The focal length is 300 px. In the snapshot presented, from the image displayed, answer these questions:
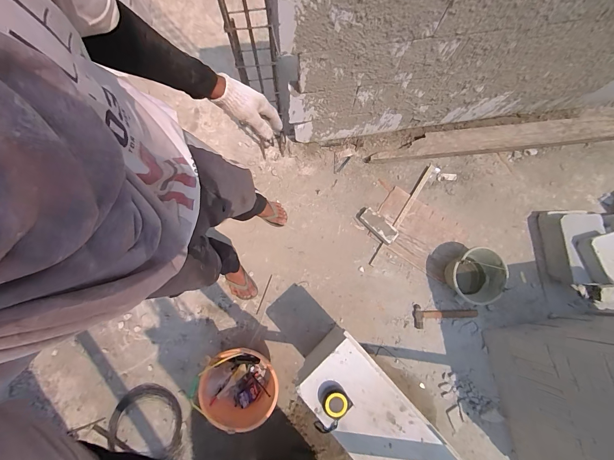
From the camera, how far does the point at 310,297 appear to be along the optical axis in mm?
1405

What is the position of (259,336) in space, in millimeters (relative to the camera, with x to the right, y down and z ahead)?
(-217, 488, 1365)

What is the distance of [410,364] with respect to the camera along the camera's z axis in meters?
1.327

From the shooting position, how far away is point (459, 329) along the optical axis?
4.413ft

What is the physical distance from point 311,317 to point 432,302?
565 mm

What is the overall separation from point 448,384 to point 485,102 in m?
1.292

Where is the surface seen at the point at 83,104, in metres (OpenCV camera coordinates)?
(-0.159, -0.089, 0.213)

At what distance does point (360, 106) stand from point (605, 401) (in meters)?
1.282

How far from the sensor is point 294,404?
4.239 ft

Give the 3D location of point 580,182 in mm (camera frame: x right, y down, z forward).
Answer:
(1334, -233, 1456)

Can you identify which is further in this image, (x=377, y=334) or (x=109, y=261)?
(x=377, y=334)

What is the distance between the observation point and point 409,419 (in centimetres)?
78.2

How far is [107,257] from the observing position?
26.3 centimetres

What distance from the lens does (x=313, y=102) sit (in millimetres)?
1237

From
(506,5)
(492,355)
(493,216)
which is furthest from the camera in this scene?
(493,216)

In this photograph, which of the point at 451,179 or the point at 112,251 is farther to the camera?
the point at 451,179

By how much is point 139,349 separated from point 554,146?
87.60 inches

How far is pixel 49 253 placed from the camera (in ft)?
0.684

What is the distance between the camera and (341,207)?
150.3 centimetres

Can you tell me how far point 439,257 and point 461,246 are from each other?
0.378ft

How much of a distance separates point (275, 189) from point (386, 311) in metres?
0.799

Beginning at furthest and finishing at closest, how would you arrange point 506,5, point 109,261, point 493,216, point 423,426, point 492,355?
point 493,216 > point 492,355 > point 506,5 > point 423,426 > point 109,261

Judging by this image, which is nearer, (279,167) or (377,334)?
(377,334)
